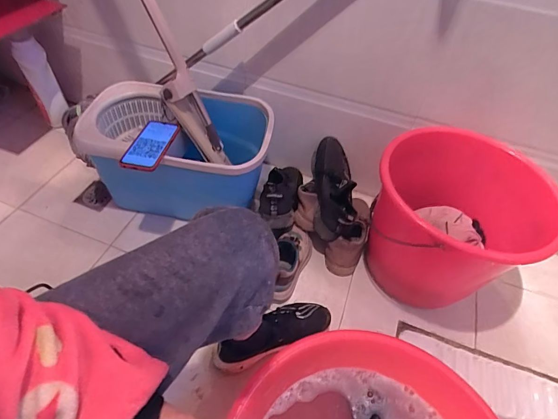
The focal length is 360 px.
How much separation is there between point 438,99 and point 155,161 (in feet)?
2.355

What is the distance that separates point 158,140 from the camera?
793 millimetres

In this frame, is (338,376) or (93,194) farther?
(93,194)

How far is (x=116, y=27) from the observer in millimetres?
1024

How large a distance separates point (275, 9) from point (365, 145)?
0.447 meters

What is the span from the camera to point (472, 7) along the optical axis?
659 mm

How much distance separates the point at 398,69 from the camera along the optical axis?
0.895 m

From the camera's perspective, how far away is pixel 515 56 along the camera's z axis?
2.461 ft

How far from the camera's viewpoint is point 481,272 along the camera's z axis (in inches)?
28.16

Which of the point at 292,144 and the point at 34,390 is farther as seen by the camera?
the point at 292,144

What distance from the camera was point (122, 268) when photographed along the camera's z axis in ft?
1.197

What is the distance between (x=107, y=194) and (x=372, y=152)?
2.569ft

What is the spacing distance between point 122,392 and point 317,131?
846mm

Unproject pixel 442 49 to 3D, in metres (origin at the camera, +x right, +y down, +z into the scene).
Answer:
(0.356, -0.350, 0.780)

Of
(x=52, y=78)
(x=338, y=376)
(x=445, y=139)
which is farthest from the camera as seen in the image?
(x=52, y=78)

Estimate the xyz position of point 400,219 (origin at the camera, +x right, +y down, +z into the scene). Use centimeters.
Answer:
(24.4, 2.0, 72.2)

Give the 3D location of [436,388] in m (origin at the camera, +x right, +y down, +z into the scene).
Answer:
(0.284, 0.322, 0.660)

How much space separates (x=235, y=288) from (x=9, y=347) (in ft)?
0.632

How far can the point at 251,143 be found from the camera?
1028 mm

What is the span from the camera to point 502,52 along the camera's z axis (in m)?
0.747

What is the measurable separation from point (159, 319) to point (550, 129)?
954mm

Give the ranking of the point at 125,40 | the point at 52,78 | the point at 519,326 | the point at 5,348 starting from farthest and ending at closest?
the point at 52,78 > the point at 125,40 > the point at 519,326 > the point at 5,348

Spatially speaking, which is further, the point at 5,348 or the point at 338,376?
the point at 338,376
